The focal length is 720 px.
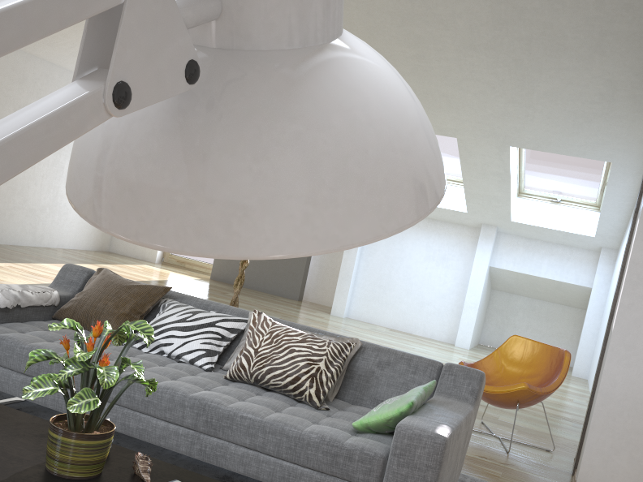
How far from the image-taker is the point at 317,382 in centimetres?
323

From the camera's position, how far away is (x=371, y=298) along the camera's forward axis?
10.4 metres

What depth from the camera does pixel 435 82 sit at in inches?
283

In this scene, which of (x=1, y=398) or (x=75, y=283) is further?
(x=75, y=283)

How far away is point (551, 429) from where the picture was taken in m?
5.71

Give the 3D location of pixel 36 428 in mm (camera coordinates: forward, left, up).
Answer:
(2465, 978, -646)

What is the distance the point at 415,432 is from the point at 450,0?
440 cm

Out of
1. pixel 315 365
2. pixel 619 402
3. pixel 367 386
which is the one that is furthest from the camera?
pixel 619 402

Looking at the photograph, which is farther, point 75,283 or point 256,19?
point 75,283

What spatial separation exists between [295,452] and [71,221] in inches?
394

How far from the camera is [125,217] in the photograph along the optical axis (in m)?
0.25

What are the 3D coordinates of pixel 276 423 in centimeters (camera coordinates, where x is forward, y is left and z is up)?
(287, 18, -74)

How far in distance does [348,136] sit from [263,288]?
37.4 ft

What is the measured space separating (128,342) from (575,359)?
27.5 feet

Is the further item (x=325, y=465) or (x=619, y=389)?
(x=619, y=389)

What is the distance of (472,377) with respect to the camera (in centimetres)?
341

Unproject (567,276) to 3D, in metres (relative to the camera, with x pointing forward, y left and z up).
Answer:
(9.51, -3.26, -0.47)

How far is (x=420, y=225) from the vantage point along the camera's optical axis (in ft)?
33.6

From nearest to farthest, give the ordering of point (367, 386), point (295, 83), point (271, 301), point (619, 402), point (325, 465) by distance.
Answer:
point (295, 83) < point (325, 465) < point (367, 386) < point (619, 402) < point (271, 301)

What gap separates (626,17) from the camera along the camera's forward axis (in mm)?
5584

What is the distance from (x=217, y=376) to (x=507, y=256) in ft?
23.2

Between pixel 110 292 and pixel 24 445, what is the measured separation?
5.37ft

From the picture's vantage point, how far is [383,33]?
266 inches
